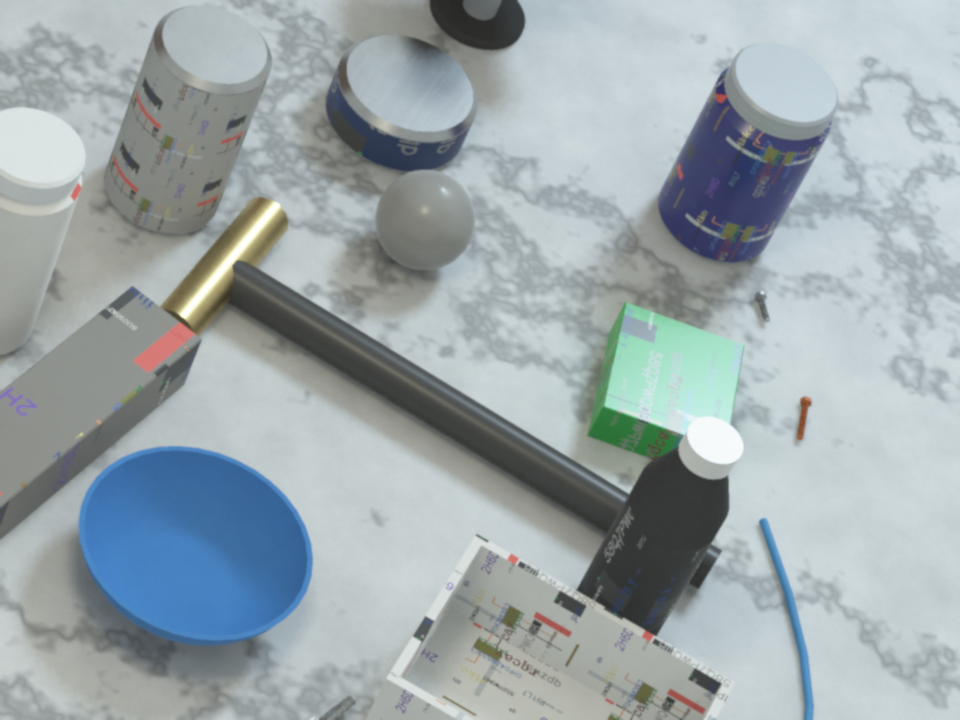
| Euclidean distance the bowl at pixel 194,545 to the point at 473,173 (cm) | 35 |
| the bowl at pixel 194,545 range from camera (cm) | 189 |
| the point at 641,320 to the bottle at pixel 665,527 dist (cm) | 22 |
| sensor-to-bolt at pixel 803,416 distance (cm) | 209 |
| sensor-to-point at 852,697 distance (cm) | 197 |
